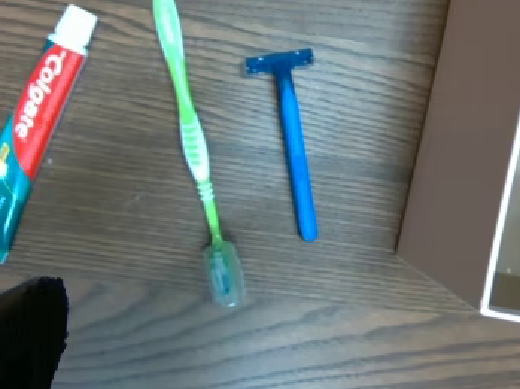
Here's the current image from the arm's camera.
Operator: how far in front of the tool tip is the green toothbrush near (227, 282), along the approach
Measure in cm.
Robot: 13 centimetres
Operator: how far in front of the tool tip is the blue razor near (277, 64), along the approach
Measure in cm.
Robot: 20 centimetres
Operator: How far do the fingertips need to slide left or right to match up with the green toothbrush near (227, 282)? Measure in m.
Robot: 0.04 metres to the left
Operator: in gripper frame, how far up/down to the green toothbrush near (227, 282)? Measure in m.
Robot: 0.12 metres down
